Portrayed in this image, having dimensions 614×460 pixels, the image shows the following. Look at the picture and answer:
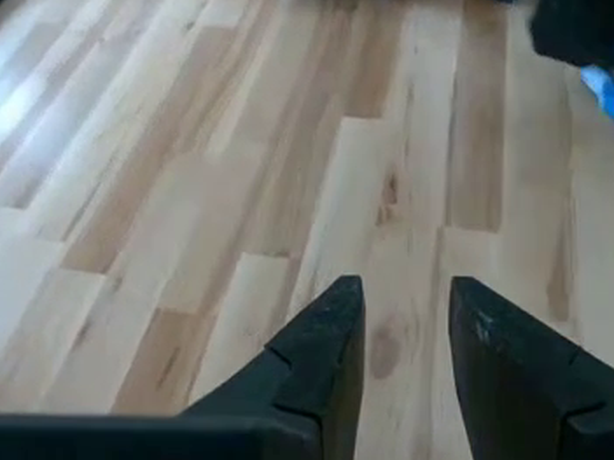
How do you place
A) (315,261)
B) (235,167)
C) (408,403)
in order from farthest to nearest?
(235,167)
(315,261)
(408,403)

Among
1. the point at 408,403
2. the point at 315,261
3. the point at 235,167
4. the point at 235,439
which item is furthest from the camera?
the point at 235,167

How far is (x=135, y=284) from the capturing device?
0.40 metres

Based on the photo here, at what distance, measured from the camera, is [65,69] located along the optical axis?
55.9 centimetres

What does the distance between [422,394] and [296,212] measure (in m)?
0.16

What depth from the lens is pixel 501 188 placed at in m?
0.41

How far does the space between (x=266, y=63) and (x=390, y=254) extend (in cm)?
24.1

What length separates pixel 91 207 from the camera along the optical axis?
1.475ft

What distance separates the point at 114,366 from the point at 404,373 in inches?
7.08

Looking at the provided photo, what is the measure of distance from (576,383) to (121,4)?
65.4 cm

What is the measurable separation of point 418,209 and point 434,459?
17.3cm

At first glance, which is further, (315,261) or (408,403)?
(315,261)

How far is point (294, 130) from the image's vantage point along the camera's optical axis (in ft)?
1.54

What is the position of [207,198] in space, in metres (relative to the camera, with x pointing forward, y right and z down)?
(0.439, -0.074, -0.024)

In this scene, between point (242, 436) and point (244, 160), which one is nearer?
point (242, 436)

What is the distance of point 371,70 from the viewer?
50.5cm

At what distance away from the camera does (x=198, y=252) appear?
0.41m

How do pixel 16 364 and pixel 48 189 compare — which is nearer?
pixel 16 364

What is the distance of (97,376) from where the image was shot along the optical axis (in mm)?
365

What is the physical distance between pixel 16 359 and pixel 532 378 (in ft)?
1.26

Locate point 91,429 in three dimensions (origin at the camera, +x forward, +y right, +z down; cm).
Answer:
(3.8, -1.4, 1.3)

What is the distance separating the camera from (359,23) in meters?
0.55

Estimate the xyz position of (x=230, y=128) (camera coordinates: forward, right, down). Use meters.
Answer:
(0.482, -0.063, -0.086)
